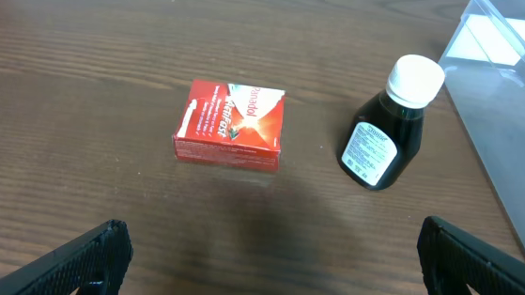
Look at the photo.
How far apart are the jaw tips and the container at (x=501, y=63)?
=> 0.303 m
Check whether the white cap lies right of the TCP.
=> Yes
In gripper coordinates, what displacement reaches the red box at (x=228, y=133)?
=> 0.030 m left, 0.040 m down, 0.145 m forward
